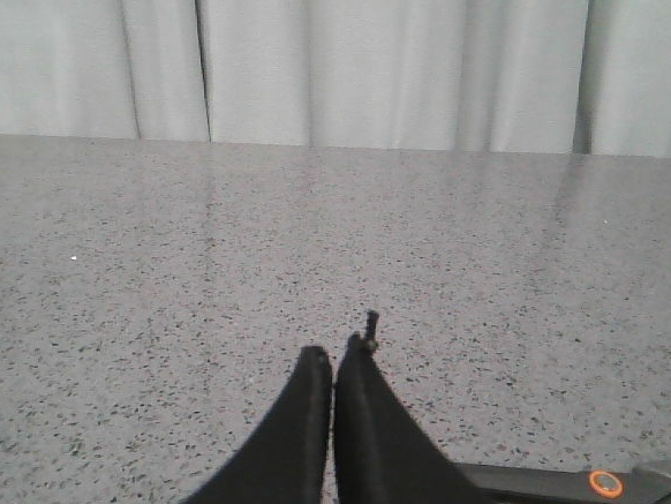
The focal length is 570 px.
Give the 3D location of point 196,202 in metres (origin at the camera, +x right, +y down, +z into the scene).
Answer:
(-0.108, -0.039, 0.440)

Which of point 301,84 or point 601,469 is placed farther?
point 301,84

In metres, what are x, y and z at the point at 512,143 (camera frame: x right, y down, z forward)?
(0.189, -0.116, 0.604)

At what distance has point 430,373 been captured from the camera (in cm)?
26.3

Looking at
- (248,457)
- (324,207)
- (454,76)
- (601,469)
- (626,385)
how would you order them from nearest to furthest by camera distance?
(248,457), (601,469), (626,385), (324,207), (454,76)

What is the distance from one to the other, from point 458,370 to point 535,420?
0.130 feet

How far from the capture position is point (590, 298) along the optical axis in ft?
1.10

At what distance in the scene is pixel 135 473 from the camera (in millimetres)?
204

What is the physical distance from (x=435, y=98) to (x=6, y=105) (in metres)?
0.42

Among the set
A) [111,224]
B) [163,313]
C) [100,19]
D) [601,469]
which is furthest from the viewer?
[100,19]

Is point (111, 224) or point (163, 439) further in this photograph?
point (111, 224)

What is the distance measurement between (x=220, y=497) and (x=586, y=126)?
0.65 meters

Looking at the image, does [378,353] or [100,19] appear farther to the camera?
[100,19]

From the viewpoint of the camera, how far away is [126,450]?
0.21 metres

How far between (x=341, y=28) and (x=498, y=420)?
1.417ft

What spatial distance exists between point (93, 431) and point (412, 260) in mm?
213

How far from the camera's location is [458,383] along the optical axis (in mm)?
257

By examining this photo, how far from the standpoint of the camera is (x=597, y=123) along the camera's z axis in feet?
2.01

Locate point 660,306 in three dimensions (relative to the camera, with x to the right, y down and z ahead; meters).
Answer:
(0.187, 0.031, 0.332)

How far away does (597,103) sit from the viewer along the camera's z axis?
0.60 meters

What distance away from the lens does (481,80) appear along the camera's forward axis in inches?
23.19

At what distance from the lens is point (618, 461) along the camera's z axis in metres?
0.22

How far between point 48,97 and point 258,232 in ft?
0.99
